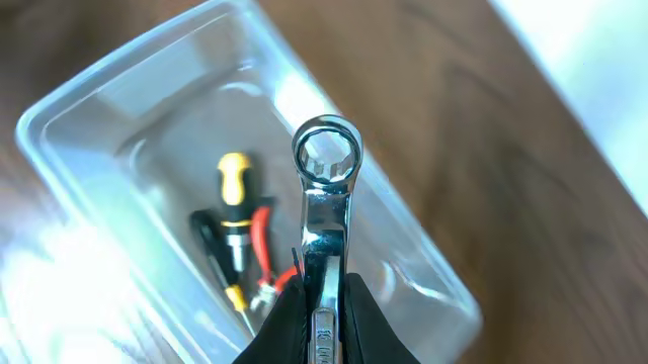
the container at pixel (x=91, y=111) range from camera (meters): 0.258
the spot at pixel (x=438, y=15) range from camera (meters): 0.375
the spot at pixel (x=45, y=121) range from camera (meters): 0.239
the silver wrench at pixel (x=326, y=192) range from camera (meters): 0.084
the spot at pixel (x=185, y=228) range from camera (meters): 0.315
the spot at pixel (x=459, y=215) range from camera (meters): 0.359
